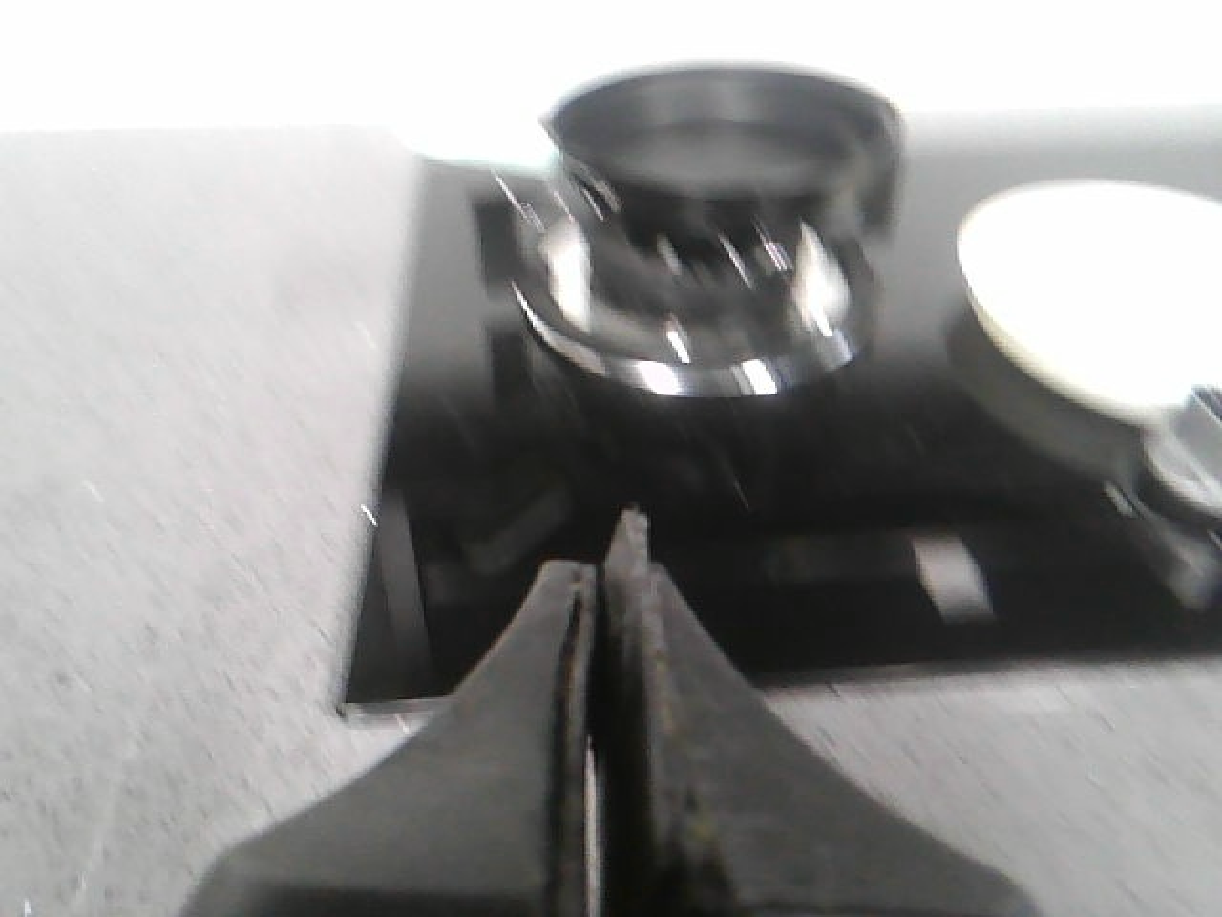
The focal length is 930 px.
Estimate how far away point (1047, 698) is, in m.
0.290
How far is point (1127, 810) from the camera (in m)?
0.261
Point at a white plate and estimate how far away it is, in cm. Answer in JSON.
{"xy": [1093, 277], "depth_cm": 48.7}
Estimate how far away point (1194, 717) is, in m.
0.285
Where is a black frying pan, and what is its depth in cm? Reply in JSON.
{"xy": [680, 153], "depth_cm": 44.7}
